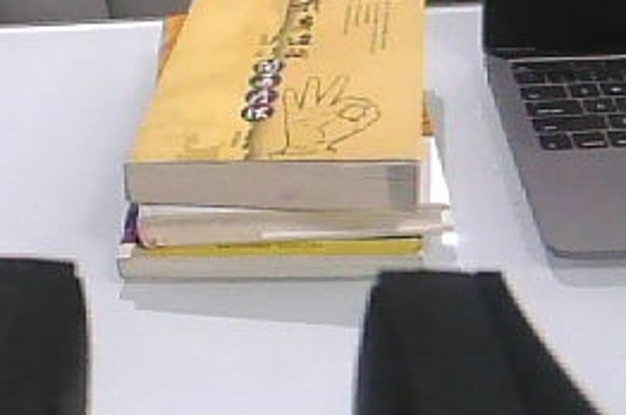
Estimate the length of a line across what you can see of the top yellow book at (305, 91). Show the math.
Physical span ≈ 14.3 cm
Endpoints: (156, 91), (421, 91)
Span in pixels = 421 - 156 = 265 px
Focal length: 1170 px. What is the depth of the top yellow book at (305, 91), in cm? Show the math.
Depth = focal length * physical span / span in pixels = 1170 * 14.3 / 265 = 63.1 cm
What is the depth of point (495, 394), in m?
0.09
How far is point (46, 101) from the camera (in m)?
0.77
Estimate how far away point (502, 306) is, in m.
0.11
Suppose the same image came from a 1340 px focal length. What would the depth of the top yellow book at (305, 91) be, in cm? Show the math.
Depth = focal length * physical span / span in pixels = 1340 * 14.3 / 265 = 72.3 cm
